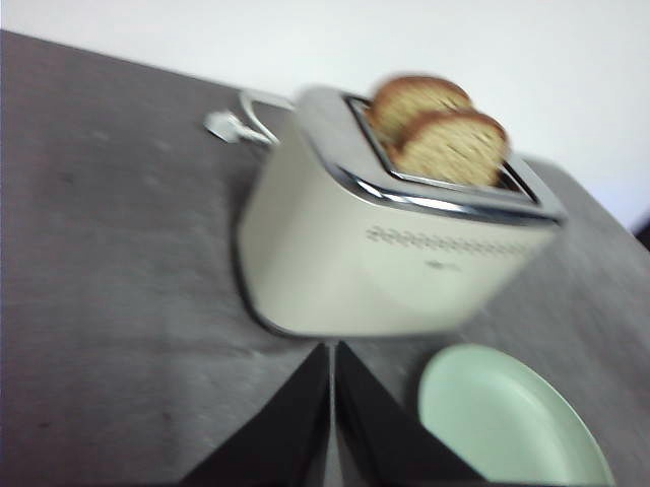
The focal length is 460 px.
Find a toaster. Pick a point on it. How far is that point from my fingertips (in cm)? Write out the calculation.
Where the fingertips would meet: pixel (336, 354), depth ≈ 12.3 cm
Toaster: pixel (386, 255), depth ≈ 34.5 cm
Forward = object depth - fingertip depth = 34.5 - 12.3 = 22.2 cm
Right of the fingertips ≈ 3.9 cm
Down from the fingertips ≈ -2.1 cm
Distance = √(forward² + right² + down²) = √(22.2² + 3.9² + (-2.1)²) = 22.6 cm
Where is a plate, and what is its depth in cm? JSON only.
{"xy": [508, 421], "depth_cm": 45.9}
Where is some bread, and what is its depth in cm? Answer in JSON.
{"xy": [449, 147], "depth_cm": 35.5}
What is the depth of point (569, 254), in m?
0.81
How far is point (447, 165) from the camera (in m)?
0.36
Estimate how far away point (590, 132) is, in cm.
113.8
